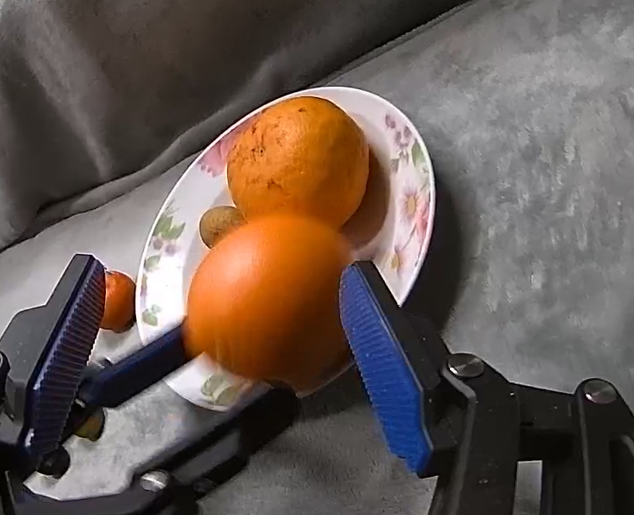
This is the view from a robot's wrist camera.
How far is the spot at (x=158, y=163) to the flowered plate @ (x=420, y=197)?
~0.264 m
If I'm looking through this camera, how far away is the spot at (x=158, y=163)?
Roughly 0.393 m.
What's the camera's distance to the spot at (x=98, y=112)?
About 0.337 m from the camera.
depth from camera for the flowered plate @ (x=420, y=197)
Approximately 0.206 m.
